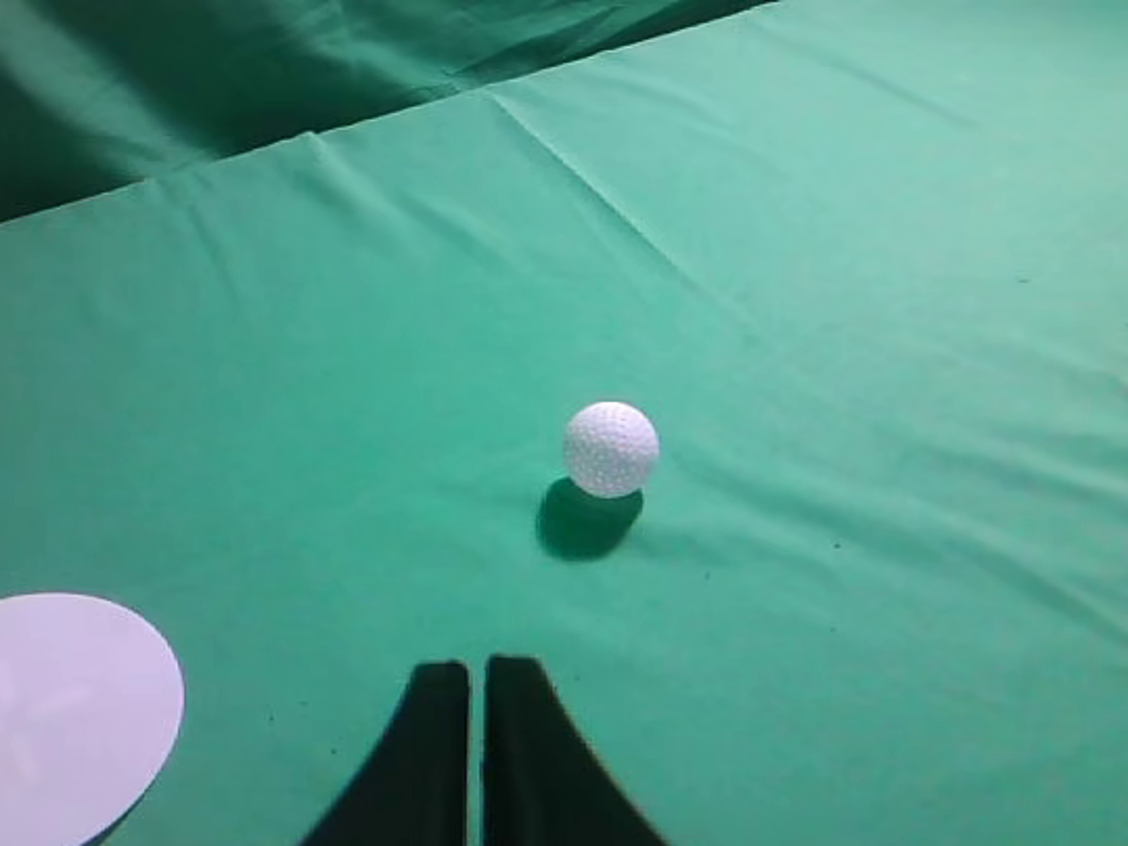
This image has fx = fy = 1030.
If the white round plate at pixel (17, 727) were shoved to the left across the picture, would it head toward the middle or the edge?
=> the edge
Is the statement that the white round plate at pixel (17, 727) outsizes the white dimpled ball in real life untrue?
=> no
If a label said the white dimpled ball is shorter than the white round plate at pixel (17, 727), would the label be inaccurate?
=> no
